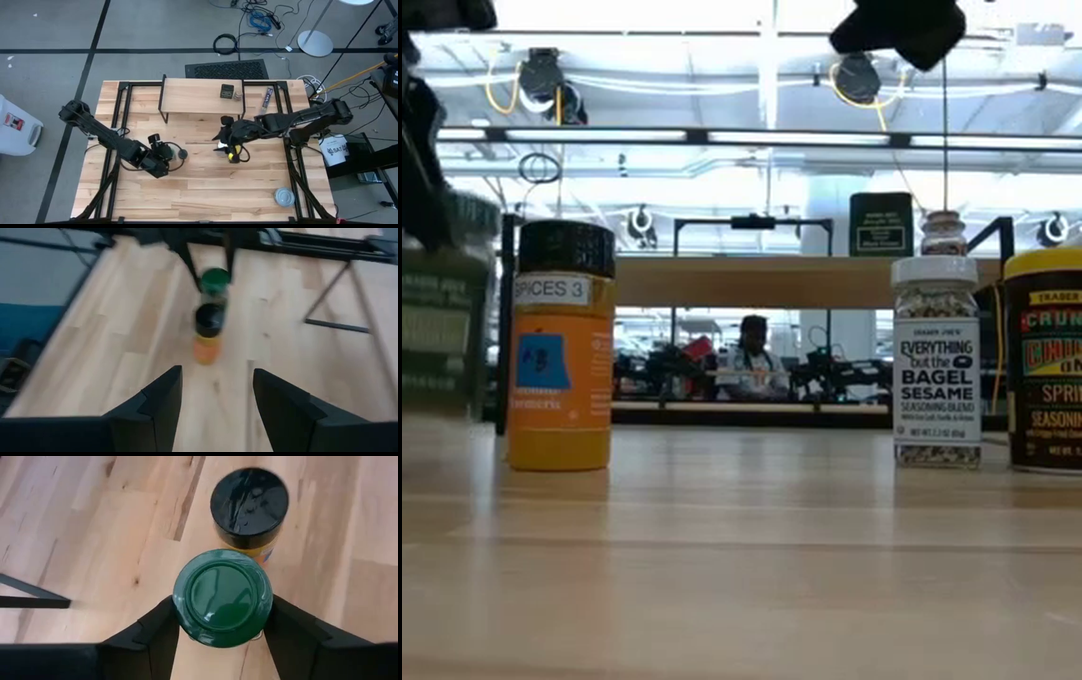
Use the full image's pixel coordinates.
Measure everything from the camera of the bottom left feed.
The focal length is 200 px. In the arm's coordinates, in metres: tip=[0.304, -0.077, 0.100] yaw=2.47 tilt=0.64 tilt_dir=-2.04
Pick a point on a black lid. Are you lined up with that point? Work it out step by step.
Black lid: at (249, 502)
Where the gripper would land, going straight down: (219, 605)
Offset right in the image ≈ 0.019 m
Offset up in the image ≈ 0.056 m
Image right, in the arm's axes = (cos(yaw), sin(yaw)) = (cos(2.47), sin(2.47)) = (-0.783, 0.622)
Image up, in the arm's axes = (-sin(yaw), cos(yaw)) = (-0.622, -0.783)
Move = offset right × image right + offset up × image up = 0.019 × (-0.783, 0.622) + 0.056 × (-0.622, -0.783) = (-0.050, -0.032) m
Goal = tip + move = (0.304, -0.077) + (-0.050, -0.032) = (0.254, -0.109) m
Distance to move = √((-0.050)² + (-0.032)²) = 0.059 m
Lined up (within 0.02 m)? 0.059 ≥ 0.02, so no
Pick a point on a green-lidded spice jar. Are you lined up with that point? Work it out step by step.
Green-lidded spice jar: at (222, 594)
Where the gripper would land, going straight down: (219, 605)
Offset right in the image ≈ 0.003 m
Offset up in the image ≈ 0.002 m
Image right, in the arm's axes = (cos(yaw), sin(yaw)) = (cos(2.47), sin(2.47)) = (-0.783, 0.622)
Image up, in the arm's axes = (-sin(yaw), cos(yaw)) = (-0.622, -0.783)
Move = offset right × image right + offset up × image up = 0.003 × (-0.783, 0.622) + 0.002 × (-0.622, -0.783) = (-0.004, 0.000) m
Goal = tip + move = (0.304, -0.077) + (-0.004, 0.000) = (0.300, -0.077) m
Distance to move = √((-0.004)² + 0.000²) = 0.004 m
Lined up (within 0.02 m)? 0.004 < 0.02, so yes
